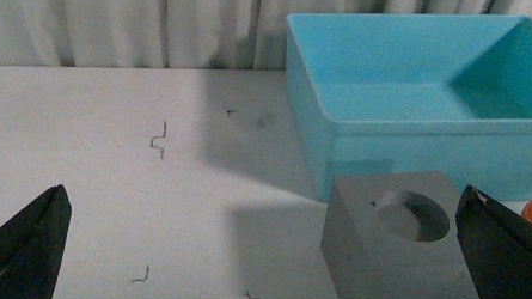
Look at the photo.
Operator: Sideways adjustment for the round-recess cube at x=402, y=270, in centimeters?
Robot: Right by 11.2 cm.
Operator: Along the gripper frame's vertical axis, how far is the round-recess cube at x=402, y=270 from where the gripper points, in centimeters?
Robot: Down by 17.8 cm.
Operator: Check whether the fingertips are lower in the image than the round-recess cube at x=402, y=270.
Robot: No.
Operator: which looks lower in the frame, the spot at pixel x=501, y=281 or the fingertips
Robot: The spot at pixel x=501, y=281.
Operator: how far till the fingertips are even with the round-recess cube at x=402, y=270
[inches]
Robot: 4.9 in.
